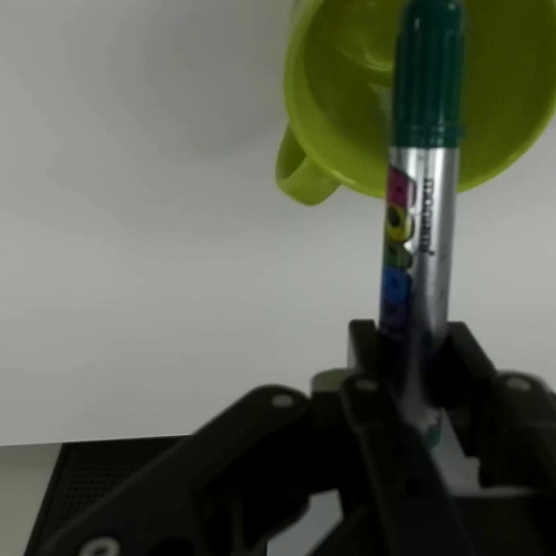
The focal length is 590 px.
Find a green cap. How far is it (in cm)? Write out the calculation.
Pixel: (432, 26)
Edge pixels: (394, 72), (462, 74)
Size in pixels = √((462 − 394)² + (74 − 72)²) = 68 px
Actual size ≈ 1.6 cm
Depth = focal length × actual size ÷ size in pixels = 590 × 1.6 ÷ 68 = 13.9 cm
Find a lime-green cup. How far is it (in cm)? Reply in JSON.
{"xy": [332, 155], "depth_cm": 20.9}
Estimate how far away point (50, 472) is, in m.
0.984
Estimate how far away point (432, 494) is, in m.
0.087
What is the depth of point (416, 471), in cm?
9.2
